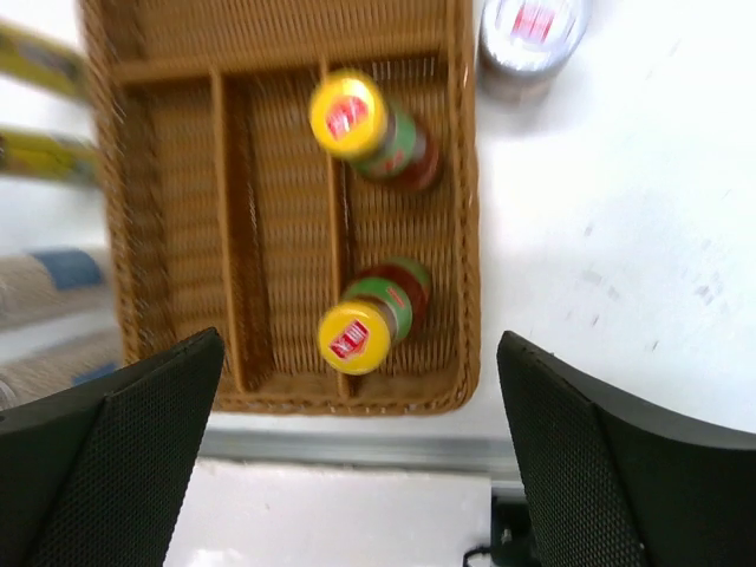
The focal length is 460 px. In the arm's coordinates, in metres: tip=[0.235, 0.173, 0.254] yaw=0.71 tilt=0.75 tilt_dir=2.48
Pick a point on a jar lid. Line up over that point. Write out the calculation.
Jar lid: at (534, 24)
Spot straight below the gripper: (408, 282)
Error right in the picture ≈ 0.069 m
Error up in the picture ≈ 0.153 m
Picture right, in the arm's axes = (cos(yaw), sin(yaw)) = (cos(0.71), sin(0.71)) = (0.758, 0.652)
Picture up, in the arm's axes = (-sin(yaw), cos(yaw)) = (-0.652, 0.758)
Move = error right × picture right + error up × picture up = 0.069 × (0.758, 0.652) + 0.153 × (-0.652, 0.758) = (-0.047, 0.161) m
Target = tip + move = (0.235, 0.173) + (-0.047, 0.161) = (0.188, 0.334) m
Distance to move = √((-0.047)² + 0.161²) = 0.168 m
Already lined up (within 0.02 m)? 0.168 ≥ 0.02, so no
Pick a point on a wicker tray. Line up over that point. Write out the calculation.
Wicker tray: at (466, 236)
Spot straight below the gripper: (408, 282)
Error right in the picture ≈ 0.034 m
Error up in the picture ≈ 0.025 m
Picture right, in the arm's axes = (cos(yaw), sin(yaw)) = (cos(0.71), sin(0.71)) = (0.758, 0.652)
Picture up, in the arm's axes = (-sin(yaw), cos(yaw)) = (-0.652, 0.758)
Move = error right × picture right + error up × picture up = 0.034 × (0.758, 0.652) + 0.025 × (-0.652, 0.758) = (0.009, 0.041) m
Target = tip + move = (0.235, 0.173) + (0.009, 0.041) = (0.244, 0.214) m
Distance to move = √(0.009² + 0.041²) = 0.042 m
Already lined up (within 0.02 m)? 0.042 ≥ 0.02, so no
